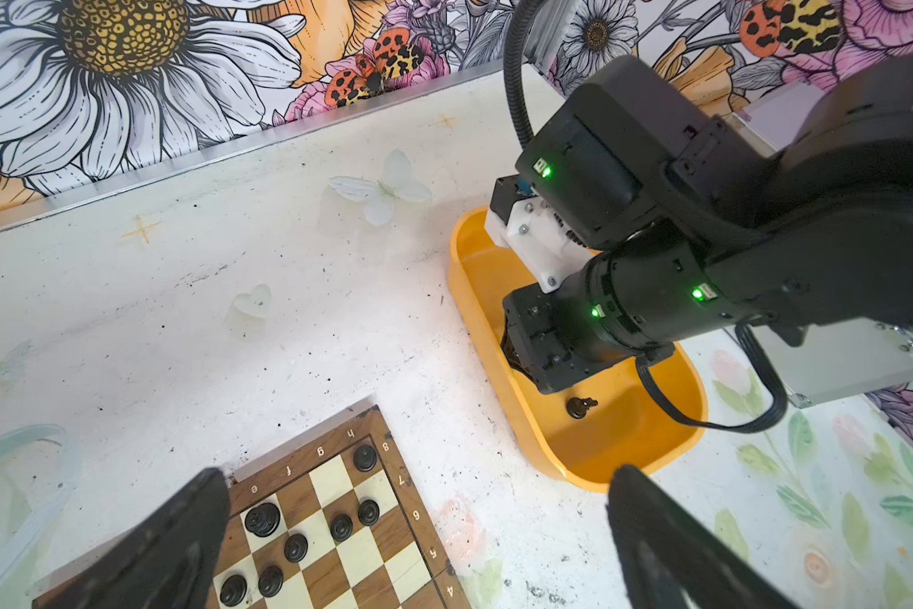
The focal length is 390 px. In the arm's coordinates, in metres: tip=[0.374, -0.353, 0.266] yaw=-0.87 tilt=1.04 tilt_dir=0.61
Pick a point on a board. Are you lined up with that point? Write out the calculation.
Board: at (378, 580)
Spot straight below the gripper: (370, 524)
Error right in the image ≈ 0.008 m
Error up in the image ≈ -0.031 m
Image right, in the arm's axes = (cos(yaw), sin(yaw)) = (cos(-0.87), sin(-0.87)) = (0.645, -0.764)
Image up, in the arm's axes = (-sin(yaw), cos(yaw)) = (0.764, 0.645)
Move = error right × image right + error up × image up = 0.008 × (0.645, -0.764) + (-0.031) × (0.764, 0.645) = (-0.019, -0.026) m
Target = tip + move = (0.374, -0.353) + (-0.019, -0.026) = (0.355, -0.379) m
Distance to move = √((-0.019)² + (-0.026)²) = 0.032 m
Lined up (within 0.02 m)? 0.032 ≥ 0.02, so no
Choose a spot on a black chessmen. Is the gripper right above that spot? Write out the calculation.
Black chessmen: at (262, 519)
Spot straight below the gripper: (370, 524)
Error right in the image ≈ -0.077 m
Error up in the image ≈ 0.003 m
Image right, in the arm's axes = (cos(yaw), sin(yaw)) = (cos(-0.87), sin(-0.87)) = (0.645, -0.764)
Image up, in the arm's axes = (-sin(yaw), cos(yaw)) = (0.764, 0.645)
Move = error right × image right + error up × image up = -0.077 × (0.645, -0.764) + 0.003 × (0.764, 0.645) = (-0.047, 0.061) m
Target = tip + move = (0.374, -0.353) + (-0.047, 0.061) = (0.327, -0.292) m
Distance to move = √((-0.047)² + 0.061²) = 0.077 m
Lined up (within 0.02 m)? 0.077 ≥ 0.02, so no
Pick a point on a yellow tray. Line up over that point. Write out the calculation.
Yellow tray: at (626, 432)
Spot straight below the gripper: (370, 524)
Error right in the image ≈ 0.231 m
Error up in the image ≈ 0.066 m
Image right, in the arm's axes = (cos(yaw), sin(yaw)) = (cos(-0.87), sin(-0.87)) = (0.645, -0.764)
Image up, in the arm's axes = (-sin(yaw), cos(yaw)) = (0.764, 0.645)
Move = error right × image right + error up × image up = 0.231 × (0.645, -0.764) + 0.066 × (0.764, 0.645) = (0.199, -0.134) m
Target = tip + move = (0.374, -0.353) + (0.199, -0.134) = (0.573, -0.487) m
Distance to move = √(0.199² + (-0.134)²) = 0.240 m
Lined up to begin with (within 0.02 m)? 0.240 ≥ 0.02, so no
